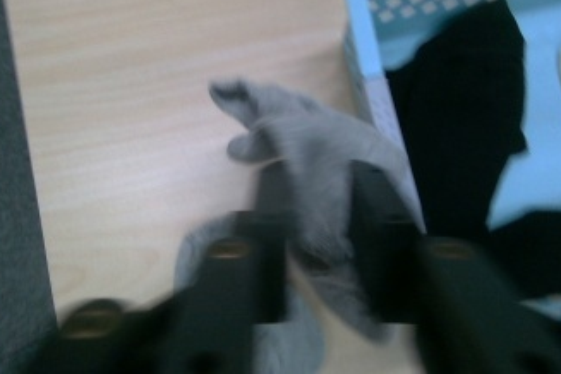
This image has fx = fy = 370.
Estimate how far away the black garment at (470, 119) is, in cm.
25.2
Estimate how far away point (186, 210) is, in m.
0.248
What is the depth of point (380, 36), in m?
0.261
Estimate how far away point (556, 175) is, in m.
0.257
